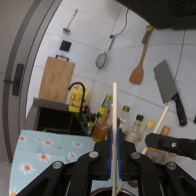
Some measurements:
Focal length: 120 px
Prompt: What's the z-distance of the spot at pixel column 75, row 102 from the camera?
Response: 102.8 cm or so.

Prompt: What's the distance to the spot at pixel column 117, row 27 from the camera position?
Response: It's roughly 94.9 cm from the lens.

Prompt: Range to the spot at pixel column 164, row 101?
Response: 41.5 cm, roughly.

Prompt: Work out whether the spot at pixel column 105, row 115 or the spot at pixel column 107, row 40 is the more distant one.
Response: The spot at pixel column 107, row 40 is the more distant one.

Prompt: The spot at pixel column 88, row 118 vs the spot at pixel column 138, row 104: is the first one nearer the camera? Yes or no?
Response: No

